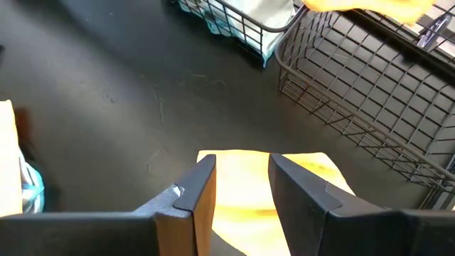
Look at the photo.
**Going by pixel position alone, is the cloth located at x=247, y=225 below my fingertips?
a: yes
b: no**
a

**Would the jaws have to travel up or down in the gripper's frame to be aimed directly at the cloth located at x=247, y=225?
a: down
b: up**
a

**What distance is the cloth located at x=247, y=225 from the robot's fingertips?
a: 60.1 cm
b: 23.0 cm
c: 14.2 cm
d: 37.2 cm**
b

